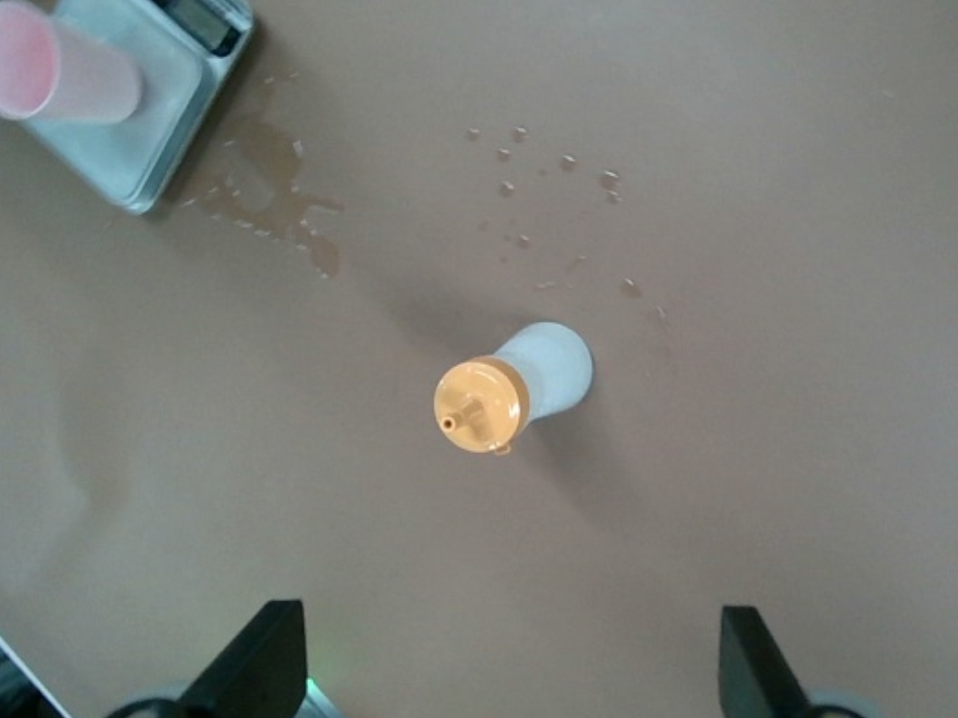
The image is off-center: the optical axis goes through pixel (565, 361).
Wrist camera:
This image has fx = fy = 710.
Give three numbers, x, y, z, in cm: the position of the bottle relative to the camera, with axes x right, y down, z forward.
[-1.7, 0.9, 44.5]
